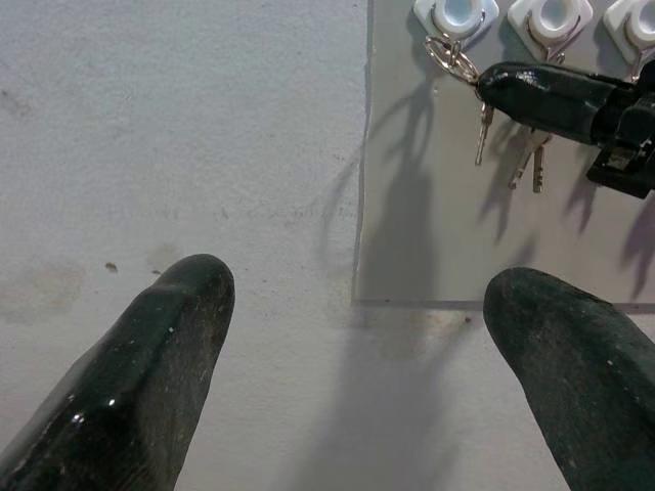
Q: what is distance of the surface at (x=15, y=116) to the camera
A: about 27.0 centimetres
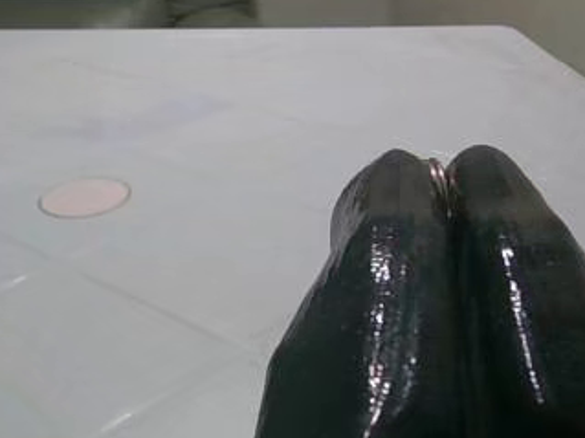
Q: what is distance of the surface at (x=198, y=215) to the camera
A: about 42.4 centimetres
